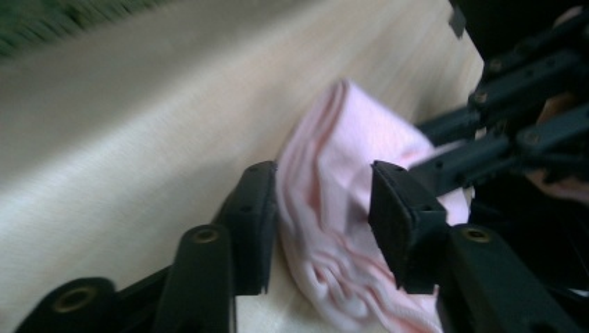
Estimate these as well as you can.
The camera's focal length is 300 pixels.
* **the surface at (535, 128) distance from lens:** 11 centimeters
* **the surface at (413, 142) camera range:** 11 centimeters
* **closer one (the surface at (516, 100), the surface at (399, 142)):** the surface at (399, 142)
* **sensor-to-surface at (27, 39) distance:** 8 centimeters
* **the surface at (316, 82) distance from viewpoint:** 15 centimeters
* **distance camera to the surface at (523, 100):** 14 centimeters
